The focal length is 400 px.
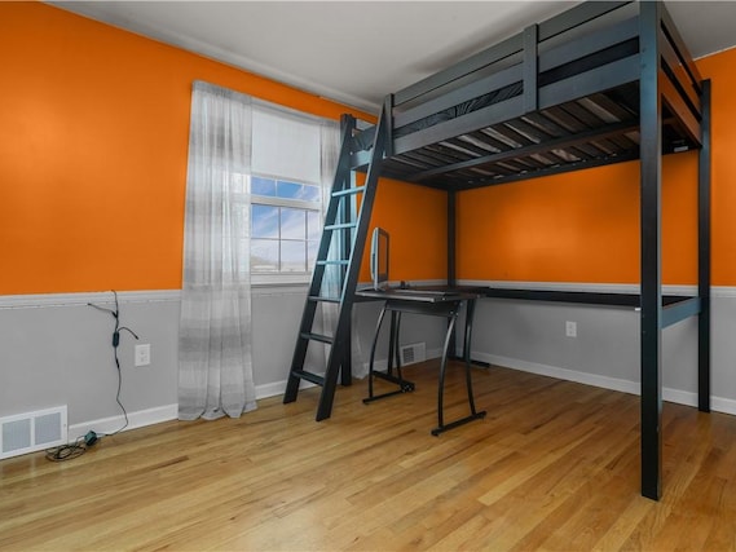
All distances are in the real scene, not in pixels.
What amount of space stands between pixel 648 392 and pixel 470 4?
2111mm

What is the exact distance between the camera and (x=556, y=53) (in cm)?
188

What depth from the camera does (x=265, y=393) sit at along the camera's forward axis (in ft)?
9.51

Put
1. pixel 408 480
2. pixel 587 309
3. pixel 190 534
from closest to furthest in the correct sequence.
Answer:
1. pixel 190 534
2. pixel 408 480
3. pixel 587 309

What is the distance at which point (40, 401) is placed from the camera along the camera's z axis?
2.07m

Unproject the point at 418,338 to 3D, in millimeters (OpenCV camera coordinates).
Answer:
(501, 616, 3932)

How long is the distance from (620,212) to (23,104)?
3.90 meters

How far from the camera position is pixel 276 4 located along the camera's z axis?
2.13m

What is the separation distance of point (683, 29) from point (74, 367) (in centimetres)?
402

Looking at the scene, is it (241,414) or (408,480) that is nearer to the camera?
(408,480)

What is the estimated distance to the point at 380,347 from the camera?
12.2ft

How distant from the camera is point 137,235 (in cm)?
237

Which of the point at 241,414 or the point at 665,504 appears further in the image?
the point at 241,414

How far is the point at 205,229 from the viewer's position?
2.53 meters

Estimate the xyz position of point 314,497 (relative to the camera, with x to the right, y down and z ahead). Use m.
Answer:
(-0.22, 0.94, 1.67)

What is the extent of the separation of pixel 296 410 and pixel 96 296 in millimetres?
1393

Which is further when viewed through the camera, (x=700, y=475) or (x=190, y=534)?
(x=700, y=475)

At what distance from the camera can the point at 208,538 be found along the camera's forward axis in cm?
142

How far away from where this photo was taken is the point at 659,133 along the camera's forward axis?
1.66 m

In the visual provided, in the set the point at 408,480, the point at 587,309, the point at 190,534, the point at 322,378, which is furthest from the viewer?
the point at 587,309

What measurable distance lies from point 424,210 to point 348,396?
2042 mm

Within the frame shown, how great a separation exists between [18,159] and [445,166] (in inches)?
107

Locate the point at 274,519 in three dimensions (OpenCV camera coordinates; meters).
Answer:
(-0.36, 0.94, 1.53)
